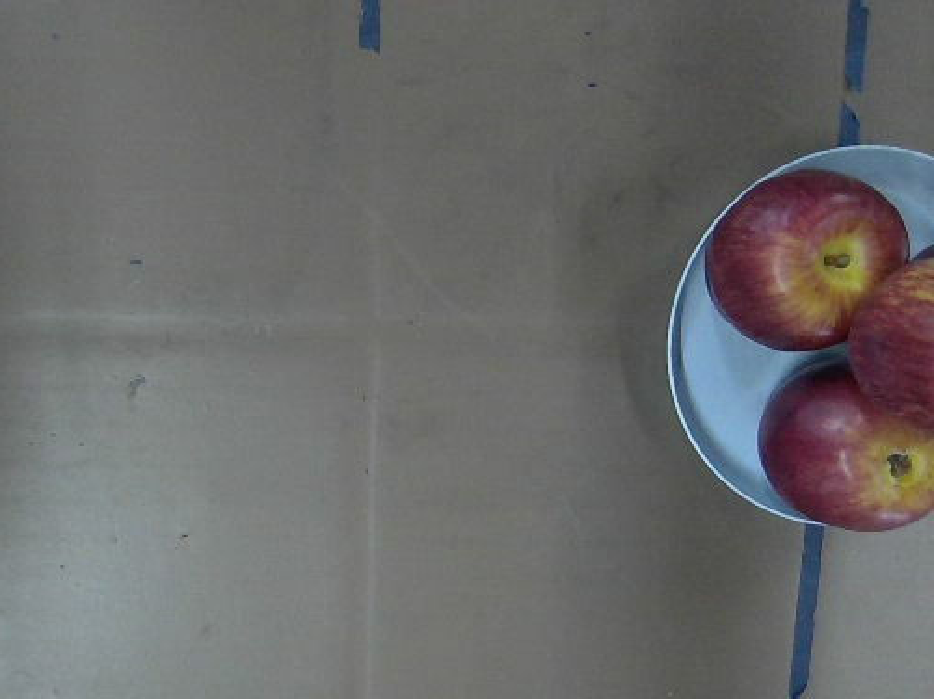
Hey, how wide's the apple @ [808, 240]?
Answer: Around 6.5cm, I'd say.
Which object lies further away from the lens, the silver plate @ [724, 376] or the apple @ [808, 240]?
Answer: My answer is the silver plate.
